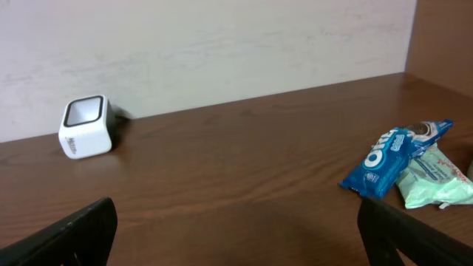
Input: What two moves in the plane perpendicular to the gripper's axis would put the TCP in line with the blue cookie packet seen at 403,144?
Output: Move the gripper 8.9 inches to the right and 3.0 inches down.
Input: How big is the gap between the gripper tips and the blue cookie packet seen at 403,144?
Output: 12.7 inches from the fingertips.
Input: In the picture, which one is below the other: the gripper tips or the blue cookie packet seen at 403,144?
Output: In the picture, the gripper tips are below the blue cookie packet seen at 403,144.
